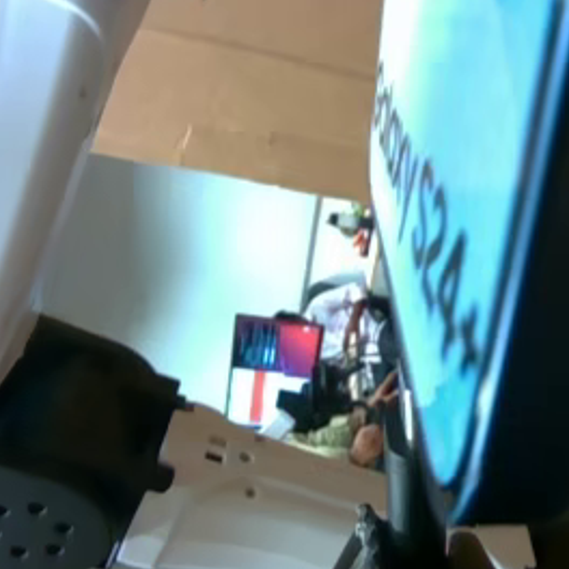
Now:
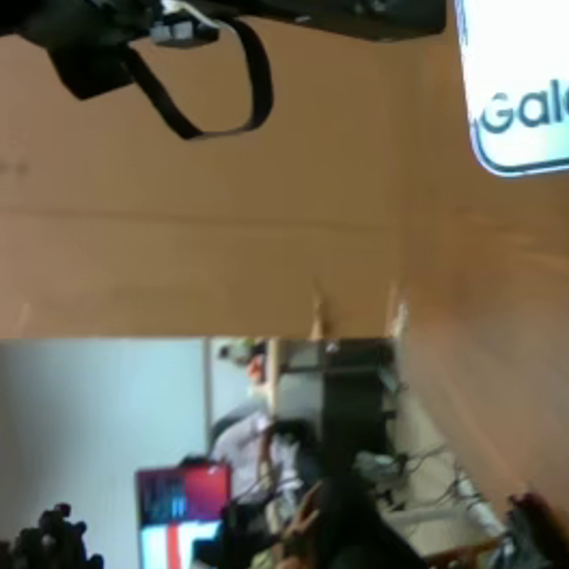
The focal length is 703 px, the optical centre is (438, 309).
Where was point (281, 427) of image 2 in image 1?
[373, 302]
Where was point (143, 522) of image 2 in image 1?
[235, 362]
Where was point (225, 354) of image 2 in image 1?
[334, 221]
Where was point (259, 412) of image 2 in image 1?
[355, 284]
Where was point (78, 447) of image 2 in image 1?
[186, 280]
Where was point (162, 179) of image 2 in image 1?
[339, 27]
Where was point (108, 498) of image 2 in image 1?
[206, 333]
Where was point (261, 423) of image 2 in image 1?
[355, 294]
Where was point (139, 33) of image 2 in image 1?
out of view
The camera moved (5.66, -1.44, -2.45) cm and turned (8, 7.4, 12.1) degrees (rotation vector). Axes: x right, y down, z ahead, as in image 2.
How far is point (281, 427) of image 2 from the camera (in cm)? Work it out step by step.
In image 1: (373, 302)
Lens distortion: small
Without the rotation = (373, 302) rotated by (-8, -7.4, -12.1) degrees = (290, 425)
Shift in x = 290 - 281 = 9 px, too small to triangulate
Depth by eye ≈ 359.8 cm
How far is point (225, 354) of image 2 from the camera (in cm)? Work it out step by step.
In image 1: (334, 221)
Lens distortion: small
Without the rotation = (334, 221) rotated by (-8, -7.4, -12.1) degrees = (234, 352)
Shift in x = 234 - 225 = 9 px, too small to triangulate
Depth by eye ≈ 354.4 cm
